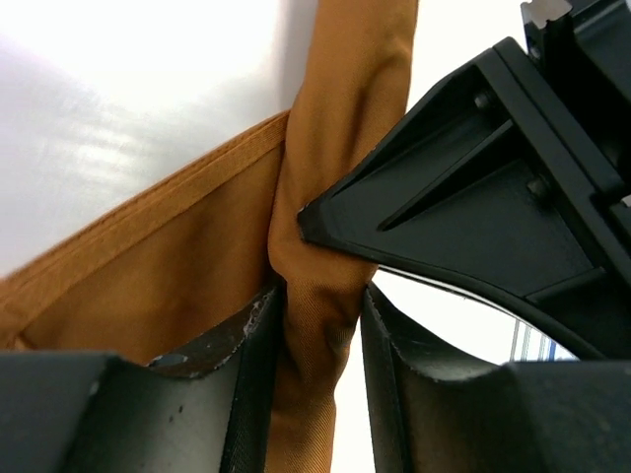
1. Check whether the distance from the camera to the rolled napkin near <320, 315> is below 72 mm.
No.
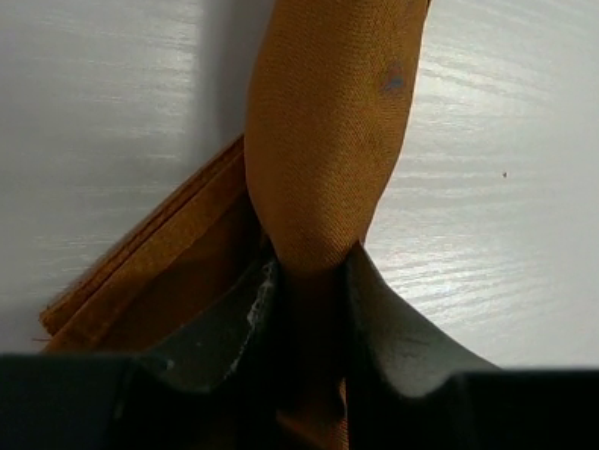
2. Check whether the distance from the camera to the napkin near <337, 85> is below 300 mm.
Yes.
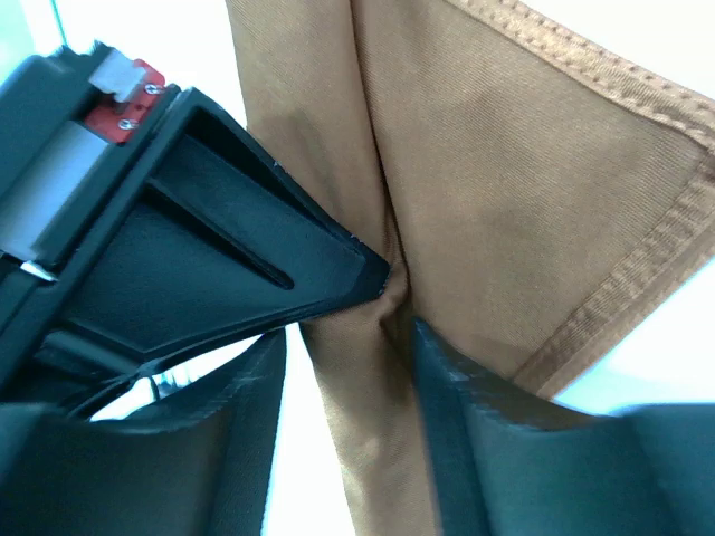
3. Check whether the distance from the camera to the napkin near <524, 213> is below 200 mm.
Yes.
